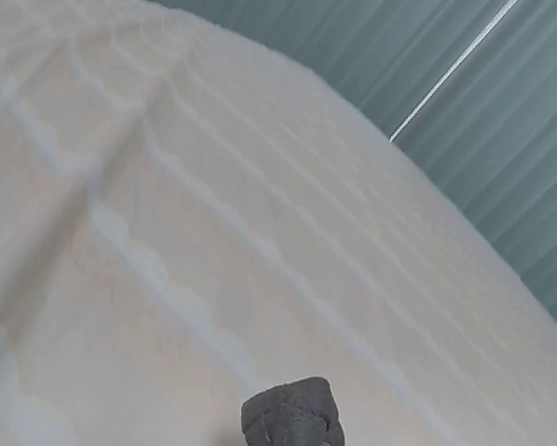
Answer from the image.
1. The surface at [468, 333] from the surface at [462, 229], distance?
20.9 in
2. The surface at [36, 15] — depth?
10.0 in
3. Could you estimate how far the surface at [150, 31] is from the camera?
15.7 in
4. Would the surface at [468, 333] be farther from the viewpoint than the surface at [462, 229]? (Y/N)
N
